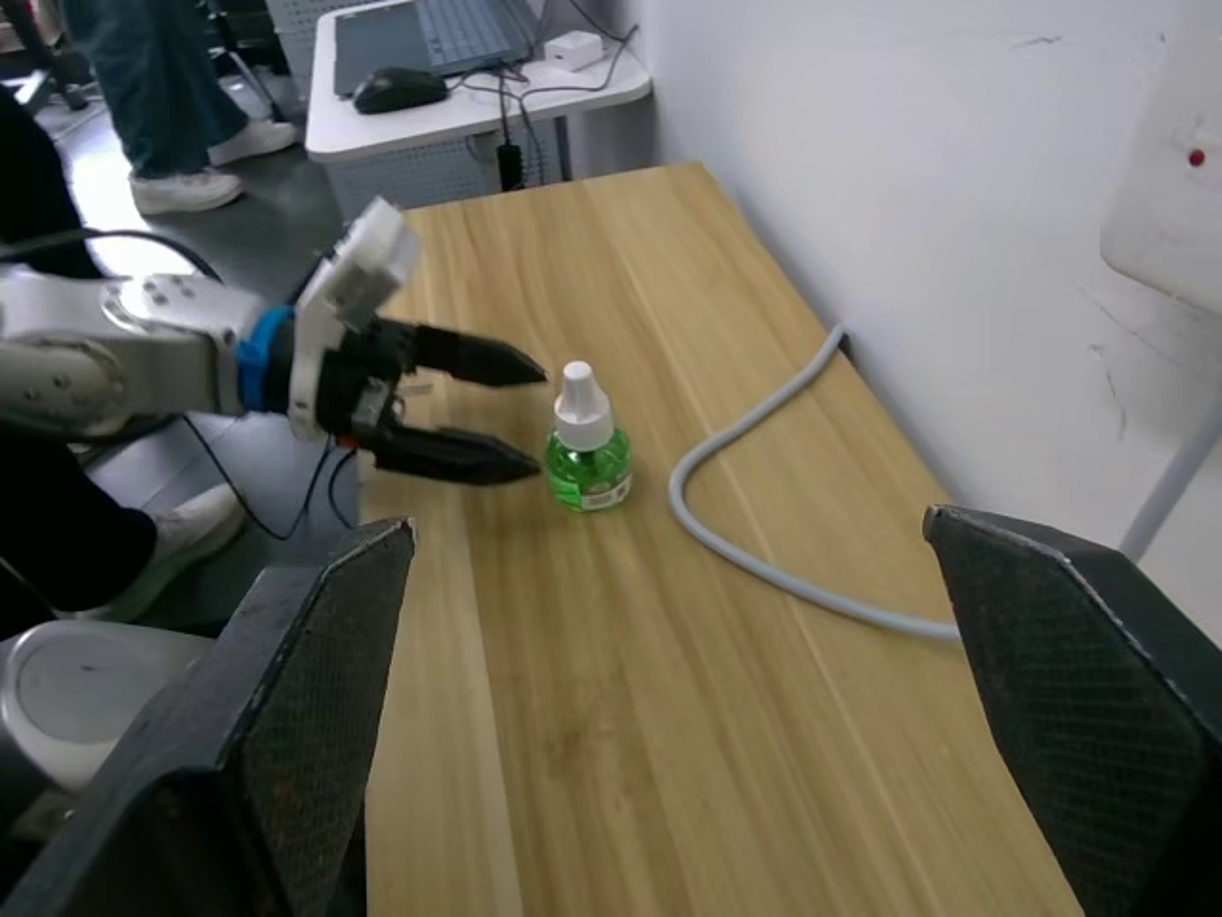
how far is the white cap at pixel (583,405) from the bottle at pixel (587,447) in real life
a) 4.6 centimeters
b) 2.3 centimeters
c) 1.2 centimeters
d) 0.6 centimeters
b

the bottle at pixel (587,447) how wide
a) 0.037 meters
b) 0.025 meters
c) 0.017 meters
a

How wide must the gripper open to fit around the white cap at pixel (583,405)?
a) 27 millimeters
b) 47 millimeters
a

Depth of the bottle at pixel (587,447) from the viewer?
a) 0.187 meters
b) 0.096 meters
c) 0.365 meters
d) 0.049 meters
c

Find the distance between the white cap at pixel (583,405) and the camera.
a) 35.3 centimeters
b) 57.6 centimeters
a

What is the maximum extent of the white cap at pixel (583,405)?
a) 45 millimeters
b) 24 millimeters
a

